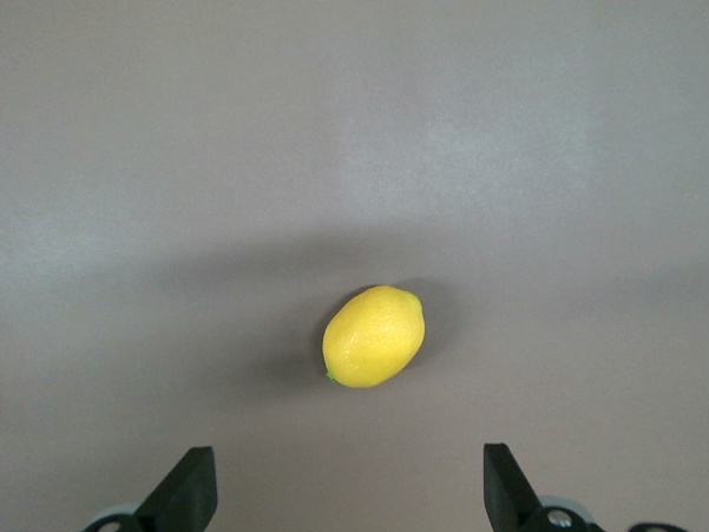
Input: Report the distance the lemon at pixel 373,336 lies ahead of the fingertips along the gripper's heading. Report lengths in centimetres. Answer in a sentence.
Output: Along the gripper's pointing direction, the lemon at pixel 373,336 lies ahead of the fingertips by 16.4 centimetres.
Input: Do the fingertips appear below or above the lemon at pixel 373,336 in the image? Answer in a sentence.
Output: The fingertips appear below the lemon at pixel 373,336 in the image.
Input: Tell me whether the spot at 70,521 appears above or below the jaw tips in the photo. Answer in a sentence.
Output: In the photo, the spot at 70,521 is below the jaw tips.
